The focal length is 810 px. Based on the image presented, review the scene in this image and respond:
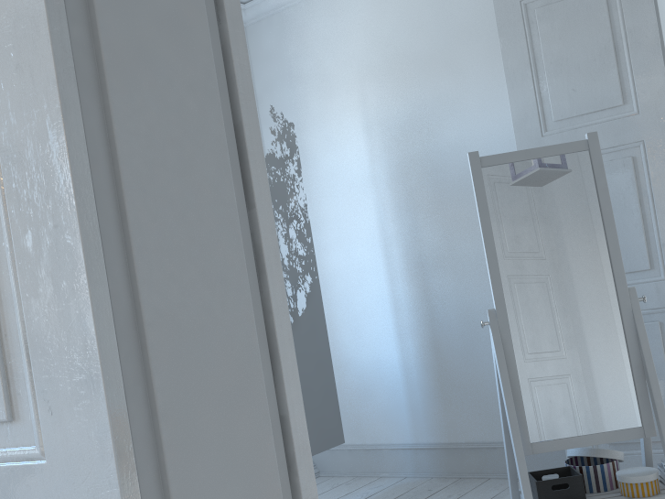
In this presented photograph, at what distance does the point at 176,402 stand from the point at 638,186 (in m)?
2.91

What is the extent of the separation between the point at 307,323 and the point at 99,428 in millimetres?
3152

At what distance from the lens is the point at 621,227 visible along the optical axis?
354 cm

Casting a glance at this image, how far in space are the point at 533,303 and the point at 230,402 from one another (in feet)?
6.71

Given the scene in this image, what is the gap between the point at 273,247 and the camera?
1290 millimetres

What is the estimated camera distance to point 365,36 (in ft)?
14.6

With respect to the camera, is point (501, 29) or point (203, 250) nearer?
point (203, 250)

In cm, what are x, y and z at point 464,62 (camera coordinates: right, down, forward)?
(66, -93, 411)

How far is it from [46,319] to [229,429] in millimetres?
299

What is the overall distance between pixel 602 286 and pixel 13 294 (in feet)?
7.86

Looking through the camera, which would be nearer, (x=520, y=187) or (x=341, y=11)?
(x=520, y=187)

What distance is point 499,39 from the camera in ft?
12.4

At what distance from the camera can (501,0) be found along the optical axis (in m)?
3.77

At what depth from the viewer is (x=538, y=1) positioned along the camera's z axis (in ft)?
12.1

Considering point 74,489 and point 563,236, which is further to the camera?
point 563,236

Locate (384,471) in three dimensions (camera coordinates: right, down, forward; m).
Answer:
(0.29, 1.24, 4.49)

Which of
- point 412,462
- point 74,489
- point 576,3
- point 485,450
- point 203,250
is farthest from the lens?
point 412,462

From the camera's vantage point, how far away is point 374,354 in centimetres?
451

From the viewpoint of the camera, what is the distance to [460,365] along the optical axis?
4190 millimetres

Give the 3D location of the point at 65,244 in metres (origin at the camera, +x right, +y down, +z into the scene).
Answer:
(-0.33, -0.01, 1.02)

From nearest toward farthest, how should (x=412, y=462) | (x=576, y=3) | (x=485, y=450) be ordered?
(x=576, y=3), (x=485, y=450), (x=412, y=462)

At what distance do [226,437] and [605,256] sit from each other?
2212 mm

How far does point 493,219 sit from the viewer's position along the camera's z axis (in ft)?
10.0
